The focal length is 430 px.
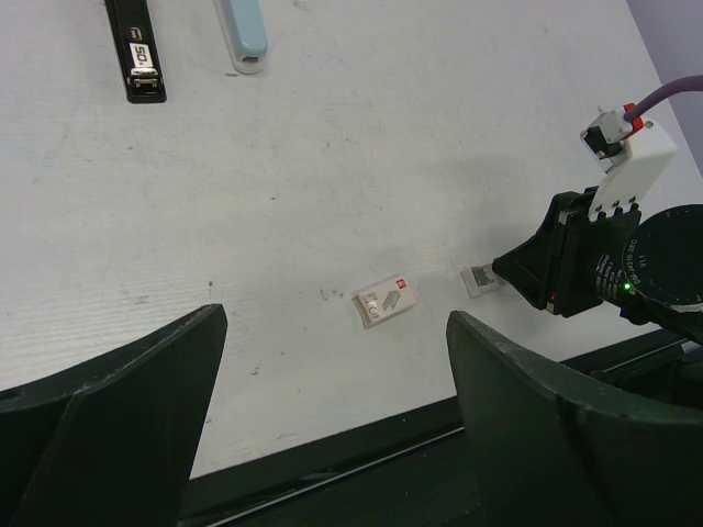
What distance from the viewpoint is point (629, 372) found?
50.2 centimetres

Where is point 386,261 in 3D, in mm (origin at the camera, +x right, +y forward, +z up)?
(36, 420, 6)

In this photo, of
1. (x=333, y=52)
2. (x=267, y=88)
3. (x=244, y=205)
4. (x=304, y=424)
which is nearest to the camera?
(x=304, y=424)

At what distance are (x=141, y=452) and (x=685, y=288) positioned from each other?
9.82 inches

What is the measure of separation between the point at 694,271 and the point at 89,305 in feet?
1.249

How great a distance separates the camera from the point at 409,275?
0.425 metres

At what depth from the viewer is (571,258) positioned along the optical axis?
0.323 meters

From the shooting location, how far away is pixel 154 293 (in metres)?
0.335

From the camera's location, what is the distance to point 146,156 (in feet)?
1.186

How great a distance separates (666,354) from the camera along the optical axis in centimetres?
53.2

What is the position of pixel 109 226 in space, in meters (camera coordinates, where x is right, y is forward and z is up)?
(-0.188, 0.336, 0.033)

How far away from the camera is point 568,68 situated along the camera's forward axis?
2.034 feet

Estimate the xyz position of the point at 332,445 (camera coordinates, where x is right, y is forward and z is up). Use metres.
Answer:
(-0.014, 0.357, -0.146)

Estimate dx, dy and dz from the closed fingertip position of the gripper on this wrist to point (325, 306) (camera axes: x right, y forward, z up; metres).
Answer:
(-0.016, 0.235, -0.017)

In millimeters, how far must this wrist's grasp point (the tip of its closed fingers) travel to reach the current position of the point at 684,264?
190

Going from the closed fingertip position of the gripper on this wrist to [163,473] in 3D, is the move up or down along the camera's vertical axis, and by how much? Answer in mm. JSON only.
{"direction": "down", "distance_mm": 32}

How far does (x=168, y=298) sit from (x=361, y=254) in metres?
0.175

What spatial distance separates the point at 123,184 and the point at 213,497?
25.3 cm

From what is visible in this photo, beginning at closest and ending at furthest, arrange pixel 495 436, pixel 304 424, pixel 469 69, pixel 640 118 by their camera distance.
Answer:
pixel 495 436 → pixel 640 118 → pixel 304 424 → pixel 469 69

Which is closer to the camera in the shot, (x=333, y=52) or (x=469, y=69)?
(x=333, y=52)

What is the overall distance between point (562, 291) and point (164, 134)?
0.356m

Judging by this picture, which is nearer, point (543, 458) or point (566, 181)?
point (543, 458)

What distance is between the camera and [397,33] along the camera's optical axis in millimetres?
509

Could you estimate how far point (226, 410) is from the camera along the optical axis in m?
0.333

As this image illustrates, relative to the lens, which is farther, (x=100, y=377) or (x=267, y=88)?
(x=267, y=88)

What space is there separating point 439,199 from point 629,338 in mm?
296

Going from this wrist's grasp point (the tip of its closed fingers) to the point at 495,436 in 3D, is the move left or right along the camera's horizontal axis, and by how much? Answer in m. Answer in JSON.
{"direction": "right", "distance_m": 0.038}
